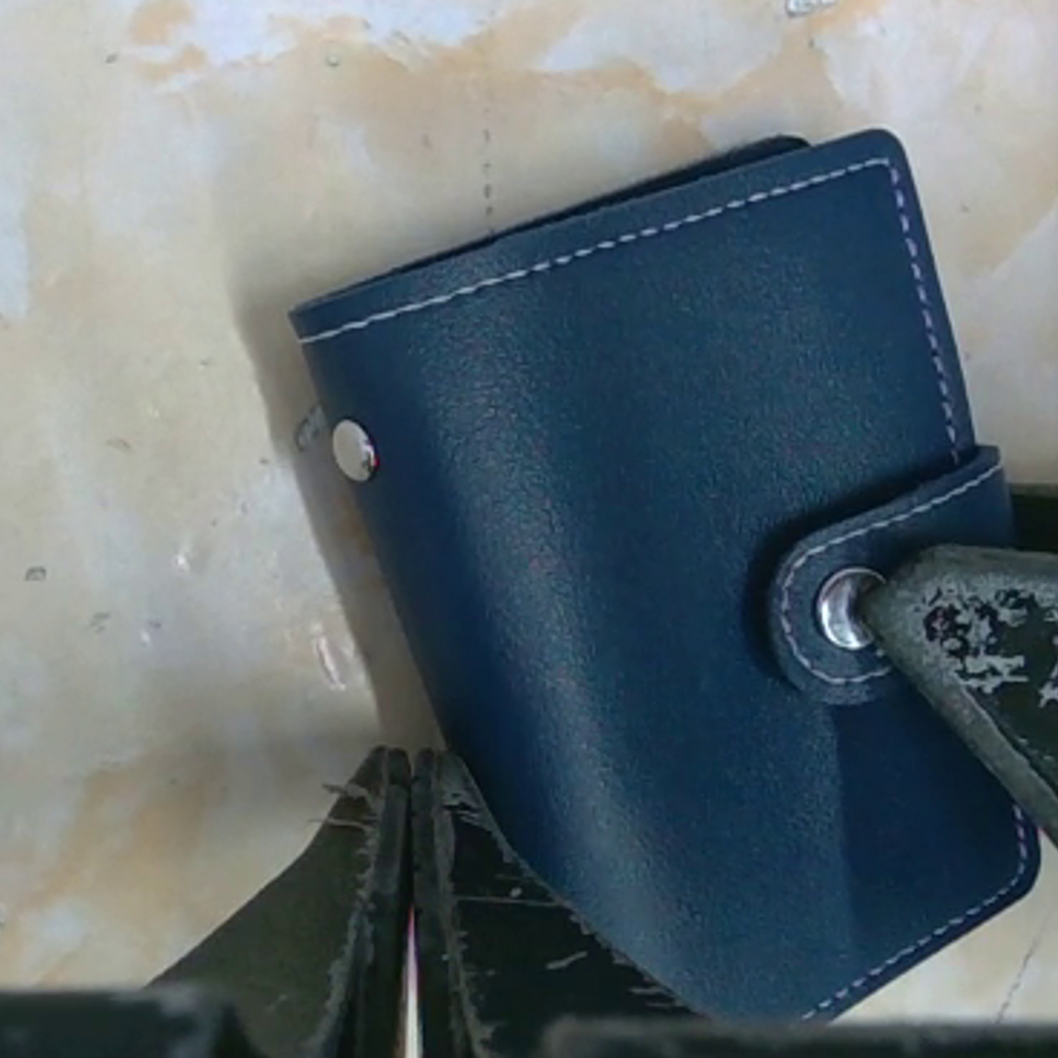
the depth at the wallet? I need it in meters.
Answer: 0.136
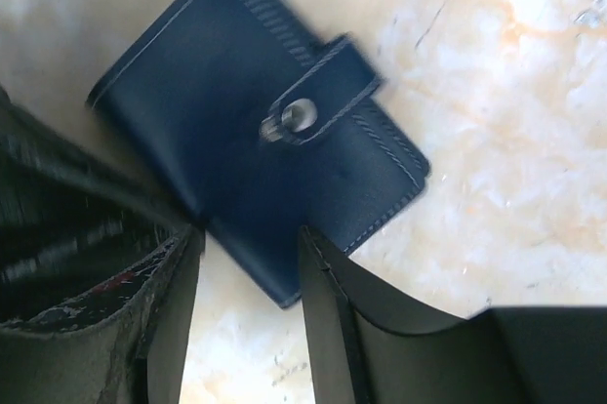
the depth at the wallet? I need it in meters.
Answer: 0.141
